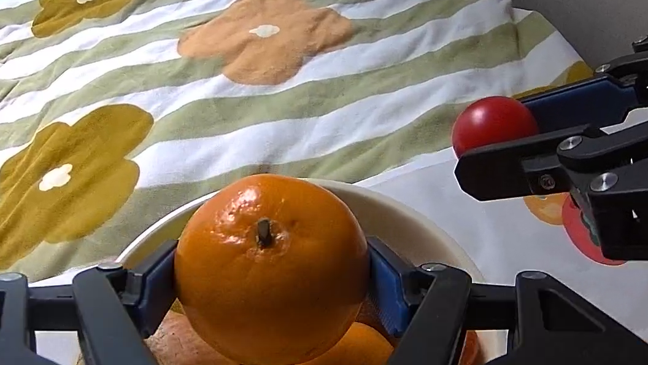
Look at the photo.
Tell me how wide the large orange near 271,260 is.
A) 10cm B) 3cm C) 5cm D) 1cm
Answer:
C) 5cm
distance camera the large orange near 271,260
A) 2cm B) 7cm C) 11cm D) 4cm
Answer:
C) 11cm
